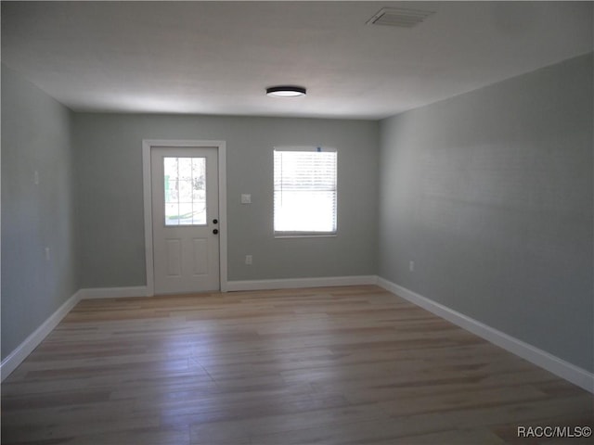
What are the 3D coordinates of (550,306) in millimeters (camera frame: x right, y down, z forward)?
(1941, 642, 3424)

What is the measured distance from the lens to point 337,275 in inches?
249

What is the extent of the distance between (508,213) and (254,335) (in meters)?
2.52

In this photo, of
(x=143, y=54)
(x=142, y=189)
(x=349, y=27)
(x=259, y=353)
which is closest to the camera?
(x=349, y=27)

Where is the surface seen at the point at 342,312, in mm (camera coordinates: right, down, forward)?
(502, 1008, 4988)

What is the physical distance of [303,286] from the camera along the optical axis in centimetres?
620

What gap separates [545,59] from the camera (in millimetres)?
3219

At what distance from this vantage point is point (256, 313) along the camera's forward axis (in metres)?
4.96

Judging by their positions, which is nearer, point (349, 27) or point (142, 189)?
point (349, 27)

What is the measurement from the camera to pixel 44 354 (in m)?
3.76

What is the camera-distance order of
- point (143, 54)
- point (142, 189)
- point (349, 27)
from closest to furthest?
point (349, 27), point (143, 54), point (142, 189)

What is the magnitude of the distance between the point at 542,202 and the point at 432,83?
1385mm

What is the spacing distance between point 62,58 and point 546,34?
318 cm

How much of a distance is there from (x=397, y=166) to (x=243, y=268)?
245 centimetres

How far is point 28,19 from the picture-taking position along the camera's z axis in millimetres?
2395

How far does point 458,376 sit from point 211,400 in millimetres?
1810

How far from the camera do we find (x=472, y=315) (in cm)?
434

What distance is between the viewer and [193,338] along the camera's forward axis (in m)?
4.14

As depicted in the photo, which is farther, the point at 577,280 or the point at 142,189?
the point at 142,189

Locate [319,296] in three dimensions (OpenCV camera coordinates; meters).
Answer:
(0.29, 0.94, 5.73)

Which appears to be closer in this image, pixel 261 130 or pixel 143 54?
pixel 143 54

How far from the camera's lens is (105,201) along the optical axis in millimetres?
5602

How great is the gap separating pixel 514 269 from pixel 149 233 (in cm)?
422
